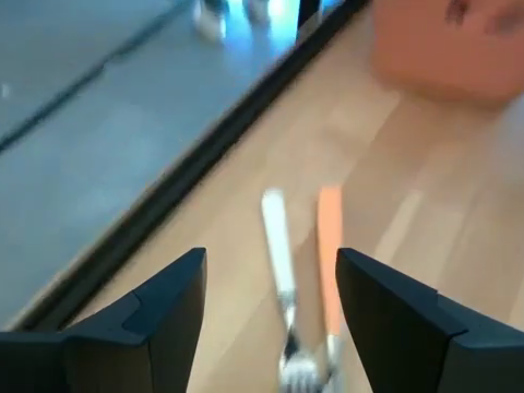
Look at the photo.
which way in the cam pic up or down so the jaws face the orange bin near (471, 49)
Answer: up
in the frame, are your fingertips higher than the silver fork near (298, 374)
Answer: yes
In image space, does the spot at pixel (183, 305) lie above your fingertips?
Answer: no
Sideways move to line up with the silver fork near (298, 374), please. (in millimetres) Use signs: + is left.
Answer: -29
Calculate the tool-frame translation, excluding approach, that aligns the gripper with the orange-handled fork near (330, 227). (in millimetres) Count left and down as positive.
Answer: (-62, 59)
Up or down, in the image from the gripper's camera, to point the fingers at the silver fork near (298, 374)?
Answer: down
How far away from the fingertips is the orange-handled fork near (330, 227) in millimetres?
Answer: 179
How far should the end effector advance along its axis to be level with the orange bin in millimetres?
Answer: 226
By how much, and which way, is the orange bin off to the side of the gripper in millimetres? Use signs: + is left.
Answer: -187
